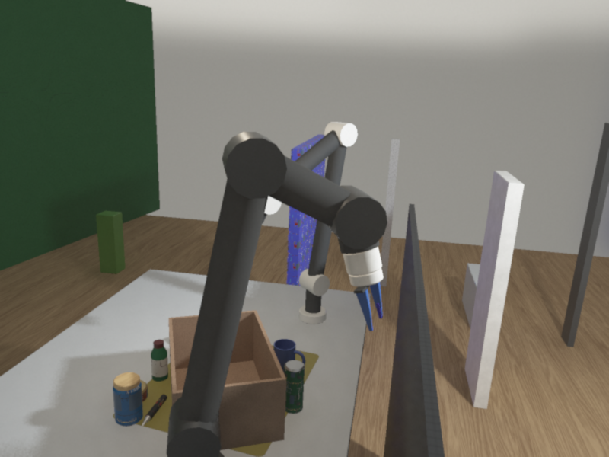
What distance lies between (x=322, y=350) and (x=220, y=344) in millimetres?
734

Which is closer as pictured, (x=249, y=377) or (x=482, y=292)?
(x=249, y=377)

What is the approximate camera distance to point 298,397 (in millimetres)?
1298

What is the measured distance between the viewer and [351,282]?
103.7 cm

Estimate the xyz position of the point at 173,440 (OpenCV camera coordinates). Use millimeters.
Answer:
(-257, 417, 975)

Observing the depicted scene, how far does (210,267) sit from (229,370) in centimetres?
66.0

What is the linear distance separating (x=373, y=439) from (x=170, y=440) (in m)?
1.726

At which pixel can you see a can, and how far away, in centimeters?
(294,386), 128.5 centimeters

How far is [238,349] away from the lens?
152.8 centimetres

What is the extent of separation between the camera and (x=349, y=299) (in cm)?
203.7

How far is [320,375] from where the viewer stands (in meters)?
1.496

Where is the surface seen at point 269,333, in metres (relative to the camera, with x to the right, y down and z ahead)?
(-0.121, 0.366, 1.735)

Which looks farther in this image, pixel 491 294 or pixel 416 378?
pixel 491 294

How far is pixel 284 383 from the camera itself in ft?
3.837

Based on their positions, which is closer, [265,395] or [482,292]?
[265,395]

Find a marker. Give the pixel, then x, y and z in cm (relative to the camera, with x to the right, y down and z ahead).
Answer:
(154, 409), at (-38.7, 46.8, 128.2)

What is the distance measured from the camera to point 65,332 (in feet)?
5.513

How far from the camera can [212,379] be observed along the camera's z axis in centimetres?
97.5

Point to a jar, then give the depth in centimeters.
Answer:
(127, 399), 121.3 centimeters

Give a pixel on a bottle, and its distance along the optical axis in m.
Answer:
(159, 361), 1.411 m

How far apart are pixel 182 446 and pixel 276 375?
307 millimetres
